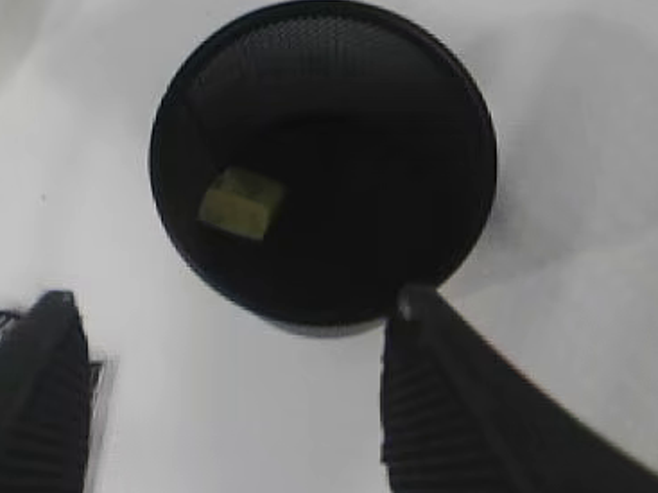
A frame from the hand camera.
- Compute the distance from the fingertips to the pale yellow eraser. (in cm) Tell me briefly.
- About 15.8 centimeters straight-line.
